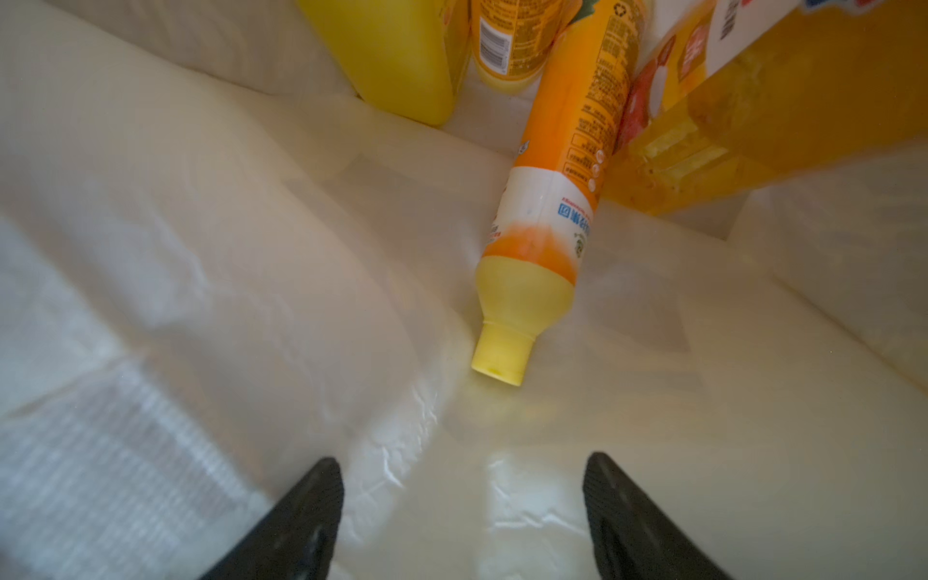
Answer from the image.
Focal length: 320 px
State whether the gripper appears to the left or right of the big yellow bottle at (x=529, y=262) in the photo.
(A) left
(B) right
A
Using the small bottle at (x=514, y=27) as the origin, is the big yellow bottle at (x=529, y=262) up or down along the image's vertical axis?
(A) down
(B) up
A
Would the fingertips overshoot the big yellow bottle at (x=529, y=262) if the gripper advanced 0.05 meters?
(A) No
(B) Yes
A
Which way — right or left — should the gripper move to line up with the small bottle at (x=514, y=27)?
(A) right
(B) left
A
